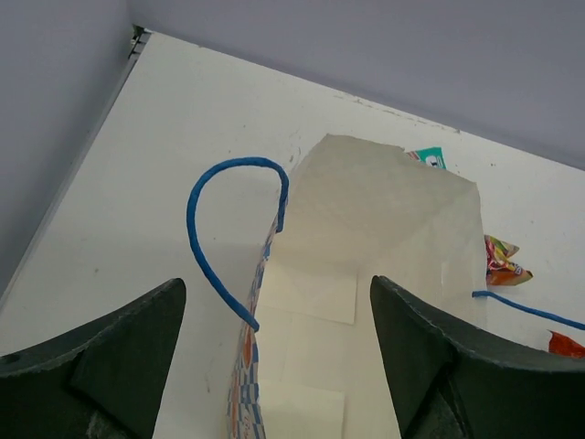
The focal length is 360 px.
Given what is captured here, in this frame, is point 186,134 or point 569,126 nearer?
point 186,134

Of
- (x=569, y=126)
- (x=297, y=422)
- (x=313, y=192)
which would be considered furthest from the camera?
(x=569, y=126)

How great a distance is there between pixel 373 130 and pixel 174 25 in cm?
43.0

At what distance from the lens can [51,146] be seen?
50.5 centimetres

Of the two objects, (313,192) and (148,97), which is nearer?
(313,192)

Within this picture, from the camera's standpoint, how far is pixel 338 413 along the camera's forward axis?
1.533 feet

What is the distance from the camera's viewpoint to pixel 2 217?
43.9 cm

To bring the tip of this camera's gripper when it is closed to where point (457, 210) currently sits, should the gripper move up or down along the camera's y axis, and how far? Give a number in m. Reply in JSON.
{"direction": "up", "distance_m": 0.036}

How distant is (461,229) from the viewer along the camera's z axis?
333 millimetres

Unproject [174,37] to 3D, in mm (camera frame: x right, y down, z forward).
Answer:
(-238, -352, 674)

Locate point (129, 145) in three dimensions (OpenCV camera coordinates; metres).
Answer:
(-0.265, -0.120, 0.554)

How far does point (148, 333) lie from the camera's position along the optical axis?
10.7 centimetres

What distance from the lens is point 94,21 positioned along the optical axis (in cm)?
53.5

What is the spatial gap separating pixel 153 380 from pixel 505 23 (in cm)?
72.4

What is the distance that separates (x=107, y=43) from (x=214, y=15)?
0.19 m

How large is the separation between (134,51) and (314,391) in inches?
25.60

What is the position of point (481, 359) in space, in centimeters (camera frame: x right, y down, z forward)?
(3.4, 2.6, 6.6)

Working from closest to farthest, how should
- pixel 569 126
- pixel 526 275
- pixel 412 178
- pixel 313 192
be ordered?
pixel 412 178, pixel 313 192, pixel 526 275, pixel 569 126

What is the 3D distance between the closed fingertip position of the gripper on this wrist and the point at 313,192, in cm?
25.7

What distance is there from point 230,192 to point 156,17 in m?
0.38

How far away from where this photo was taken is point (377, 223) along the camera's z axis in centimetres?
43.1

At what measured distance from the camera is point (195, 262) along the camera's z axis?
1.656ft

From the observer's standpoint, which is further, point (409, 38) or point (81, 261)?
point (409, 38)

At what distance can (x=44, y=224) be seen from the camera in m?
0.48

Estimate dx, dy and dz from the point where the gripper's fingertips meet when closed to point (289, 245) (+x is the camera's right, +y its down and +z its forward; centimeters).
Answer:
(-0.6, 1.0, 38.4)

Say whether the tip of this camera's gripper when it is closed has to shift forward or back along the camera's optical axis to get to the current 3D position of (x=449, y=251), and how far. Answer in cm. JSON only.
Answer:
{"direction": "forward", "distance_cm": 19.5}

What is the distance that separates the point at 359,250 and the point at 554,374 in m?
0.46
